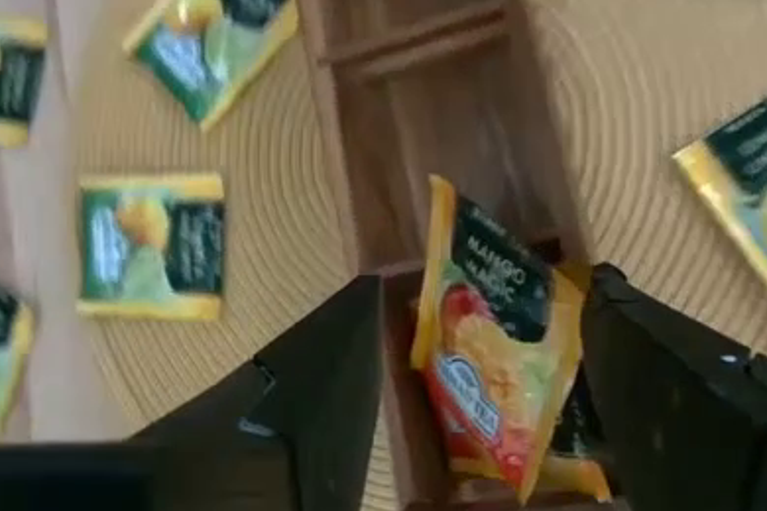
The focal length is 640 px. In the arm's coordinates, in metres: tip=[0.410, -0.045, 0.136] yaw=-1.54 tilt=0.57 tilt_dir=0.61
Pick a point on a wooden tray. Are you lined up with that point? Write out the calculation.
Wooden tray: pixel (425, 79)
Where the gripper would land: (544, 295)
Offset right in the picture ≈ -0.059 m
Offset up in the picture ≈ 0.081 m
Picture right, in the arm's axes = (cos(yaw), sin(yaw)) = (cos(-1.54), sin(-1.54)) = (0.031, -1.000)
Picture up, in the arm's axes = (-sin(yaw), cos(yaw)) = (1.000, 0.031)
Move = offset right × picture right + offset up × picture up = -0.059 × (0.031, -1.000) + 0.081 × (1.000, 0.031) = (0.079, 0.062) m
Goal = tip + move = (0.410, -0.045) + (0.079, 0.062) = (0.489, 0.017) m
Distance to move = √(0.079² + 0.062²) = 0.100 m
Lined up (within 0.02 m)? 0.100 ≥ 0.02, so no
